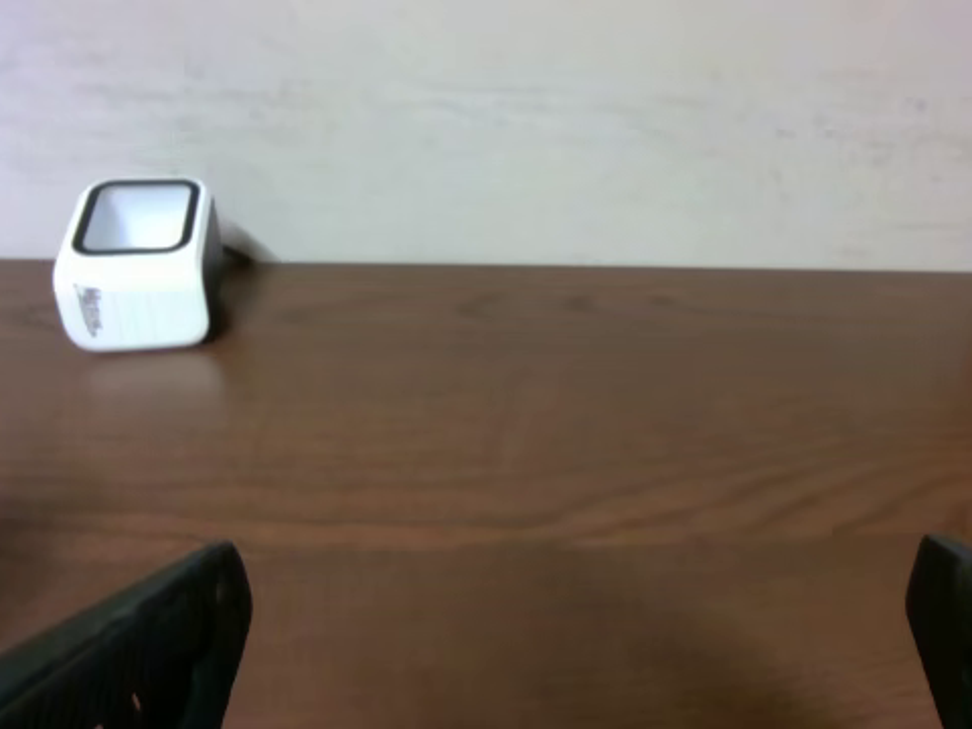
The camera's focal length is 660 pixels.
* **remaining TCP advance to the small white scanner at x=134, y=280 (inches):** 13.0
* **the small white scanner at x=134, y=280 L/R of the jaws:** left
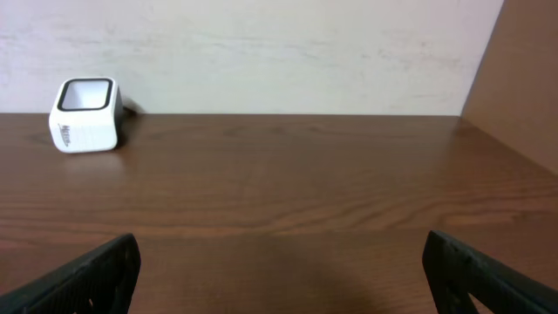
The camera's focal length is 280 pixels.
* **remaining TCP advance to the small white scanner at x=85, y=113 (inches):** 13.2
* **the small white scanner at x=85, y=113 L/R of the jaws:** left
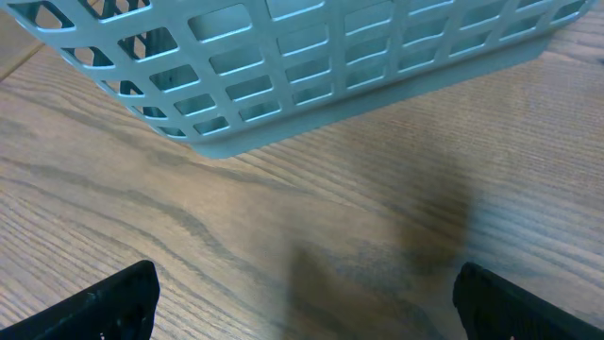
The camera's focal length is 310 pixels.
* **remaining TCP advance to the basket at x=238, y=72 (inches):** 3.8
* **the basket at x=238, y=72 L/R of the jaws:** left
